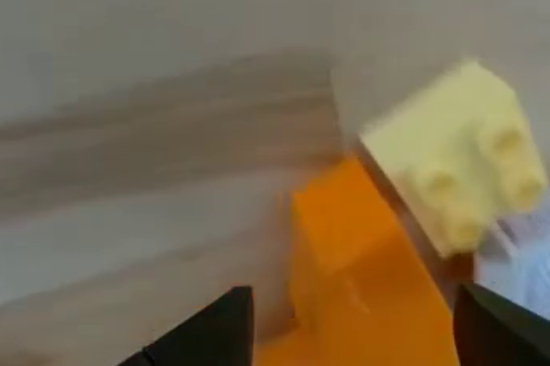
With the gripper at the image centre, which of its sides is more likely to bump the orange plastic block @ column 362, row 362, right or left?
Right
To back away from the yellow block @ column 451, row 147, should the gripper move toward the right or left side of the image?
Left
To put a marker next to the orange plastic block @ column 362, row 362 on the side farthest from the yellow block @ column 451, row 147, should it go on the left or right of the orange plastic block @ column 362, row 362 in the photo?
Left
